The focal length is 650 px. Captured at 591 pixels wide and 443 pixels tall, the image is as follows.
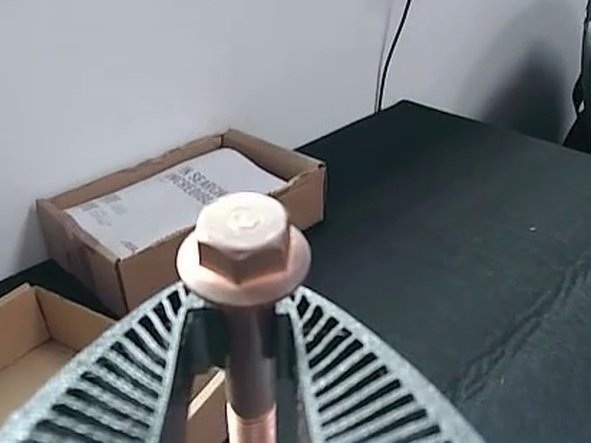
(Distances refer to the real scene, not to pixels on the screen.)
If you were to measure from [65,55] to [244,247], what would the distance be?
392 mm

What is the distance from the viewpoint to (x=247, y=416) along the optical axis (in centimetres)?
13.9

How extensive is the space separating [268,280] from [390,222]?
504 mm

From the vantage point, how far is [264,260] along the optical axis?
10.8 cm

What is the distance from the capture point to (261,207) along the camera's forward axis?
0.115 metres

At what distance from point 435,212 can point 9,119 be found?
1.256 feet

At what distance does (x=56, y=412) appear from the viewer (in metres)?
0.091

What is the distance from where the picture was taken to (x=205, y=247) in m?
0.109

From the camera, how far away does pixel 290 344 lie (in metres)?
0.111

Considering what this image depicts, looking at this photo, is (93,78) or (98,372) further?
(93,78)

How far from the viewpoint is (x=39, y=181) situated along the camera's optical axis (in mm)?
470

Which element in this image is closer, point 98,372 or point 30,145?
point 98,372

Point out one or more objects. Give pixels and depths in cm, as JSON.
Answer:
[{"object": "bolt", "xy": [247, 354], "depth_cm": 12.1}]

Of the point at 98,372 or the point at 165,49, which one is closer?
the point at 98,372

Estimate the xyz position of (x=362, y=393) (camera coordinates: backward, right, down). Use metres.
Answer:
(-0.095, 0.010, 0.025)

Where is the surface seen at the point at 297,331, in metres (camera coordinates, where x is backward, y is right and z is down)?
(-0.107, 0.000, 0.018)

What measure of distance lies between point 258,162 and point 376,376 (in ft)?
1.697

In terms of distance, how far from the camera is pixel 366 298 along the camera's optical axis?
0.496 m
